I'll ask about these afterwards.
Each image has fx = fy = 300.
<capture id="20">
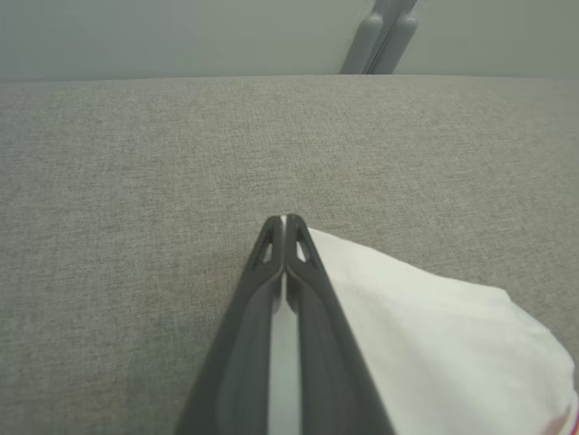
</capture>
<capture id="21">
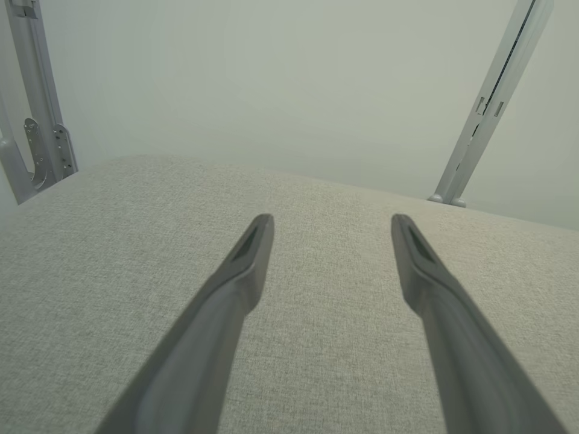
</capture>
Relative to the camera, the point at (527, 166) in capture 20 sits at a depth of 20.8 centimetres.
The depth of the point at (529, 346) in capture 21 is 22.3 centimetres.
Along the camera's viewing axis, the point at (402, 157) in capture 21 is 71.0 centimetres out.
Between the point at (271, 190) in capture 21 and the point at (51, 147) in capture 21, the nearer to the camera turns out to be the point at (271, 190) in capture 21.
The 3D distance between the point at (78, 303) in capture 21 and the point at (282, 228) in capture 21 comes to 18.0 centimetres.
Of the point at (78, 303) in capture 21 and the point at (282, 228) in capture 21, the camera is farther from the point at (282, 228) in capture 21.
